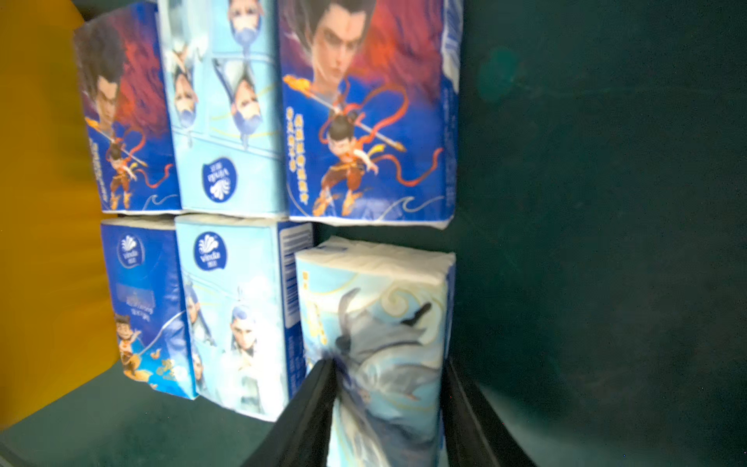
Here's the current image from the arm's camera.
Measured in the wrist cam image, the pale blue packet located at x=379, y=307's vertical distance from the end effector's aim line is 0.03m up.
The photo places the pale blue packet located at x=379, y=307 at a depth of 0.08m.
